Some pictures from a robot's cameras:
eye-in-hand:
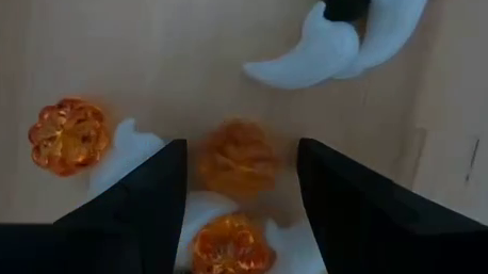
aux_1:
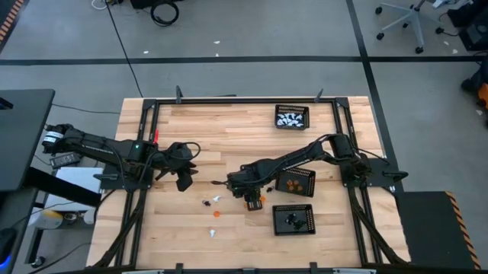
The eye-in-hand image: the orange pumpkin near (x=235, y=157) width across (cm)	2.6
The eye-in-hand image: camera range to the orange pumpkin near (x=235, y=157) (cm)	10.5
